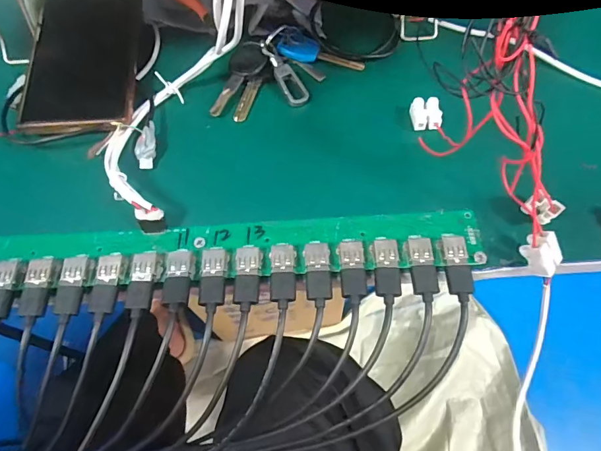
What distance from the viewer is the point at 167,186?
0.891ft

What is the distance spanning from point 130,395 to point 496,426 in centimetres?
69.3

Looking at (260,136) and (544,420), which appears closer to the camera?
(260,136)

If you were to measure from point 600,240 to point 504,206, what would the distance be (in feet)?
0.194

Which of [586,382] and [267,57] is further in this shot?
[586,382]

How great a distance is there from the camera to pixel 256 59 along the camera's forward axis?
0.993 feet

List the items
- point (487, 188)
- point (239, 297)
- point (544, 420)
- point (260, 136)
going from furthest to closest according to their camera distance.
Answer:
point (544, 420) → point (260, 136) → point (487, 188) → point (239, 297)

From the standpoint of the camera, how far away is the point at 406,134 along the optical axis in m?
0.289

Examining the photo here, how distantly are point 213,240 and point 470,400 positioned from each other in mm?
804

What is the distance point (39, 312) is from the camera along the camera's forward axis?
0.227m

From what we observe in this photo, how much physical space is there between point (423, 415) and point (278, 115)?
2.467ft

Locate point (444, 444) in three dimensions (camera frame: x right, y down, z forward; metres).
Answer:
(0.284, 0.431, 0.803)

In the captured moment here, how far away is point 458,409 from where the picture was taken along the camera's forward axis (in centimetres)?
83.3

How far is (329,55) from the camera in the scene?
0.319 meters

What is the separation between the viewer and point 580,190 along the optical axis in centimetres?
26.4

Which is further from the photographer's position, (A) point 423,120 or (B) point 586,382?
(B) point 586,382

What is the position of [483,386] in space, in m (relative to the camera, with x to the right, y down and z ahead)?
(0.381, 0.335, 0.850)

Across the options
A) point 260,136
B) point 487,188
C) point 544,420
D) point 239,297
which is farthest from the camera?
point 544,420

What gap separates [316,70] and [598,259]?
0.748 ft

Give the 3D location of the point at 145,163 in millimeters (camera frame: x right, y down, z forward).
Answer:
(-103, -41, 272)

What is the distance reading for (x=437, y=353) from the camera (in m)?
0.868

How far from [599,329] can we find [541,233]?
36.80 inches

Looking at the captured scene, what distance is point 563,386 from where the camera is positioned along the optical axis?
0.859 meters
